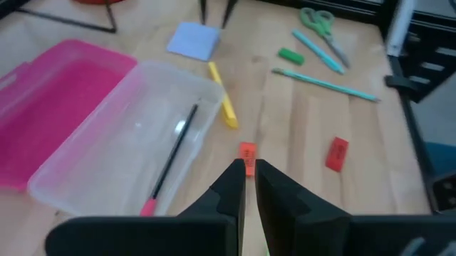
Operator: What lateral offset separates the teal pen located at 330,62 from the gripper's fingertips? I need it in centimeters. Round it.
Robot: About 17 centimeters to the right, I think.
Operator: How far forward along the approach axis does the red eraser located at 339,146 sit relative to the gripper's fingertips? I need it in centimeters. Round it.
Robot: I'd say 19 centimeters.
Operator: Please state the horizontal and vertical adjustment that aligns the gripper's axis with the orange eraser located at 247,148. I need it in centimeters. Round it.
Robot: It's 1 centimeter to the right and 7 centimeters down in the gripper's frame.
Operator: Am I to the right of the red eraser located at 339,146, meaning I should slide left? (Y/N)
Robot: N
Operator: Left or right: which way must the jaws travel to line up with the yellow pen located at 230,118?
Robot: My answer: left.
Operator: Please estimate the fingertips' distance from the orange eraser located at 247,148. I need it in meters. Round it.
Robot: approx 0.19 meters
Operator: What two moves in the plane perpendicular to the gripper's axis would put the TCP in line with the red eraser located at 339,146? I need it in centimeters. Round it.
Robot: The sideways and vertical offset from the gripper's axis to the red eraser located at 339,146 is 14 centimeters to the right and 7 centimeters down.
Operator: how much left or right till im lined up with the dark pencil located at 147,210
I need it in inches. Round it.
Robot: Maybe 4 inches to the left.
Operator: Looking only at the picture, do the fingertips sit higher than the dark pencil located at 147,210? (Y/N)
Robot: Y.
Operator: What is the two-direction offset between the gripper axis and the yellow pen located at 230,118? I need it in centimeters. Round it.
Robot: To line the gripper up with the yellow pen located at 230,118 in its own frame, it should move 1 centimeter to the left and 4 centimeters down.
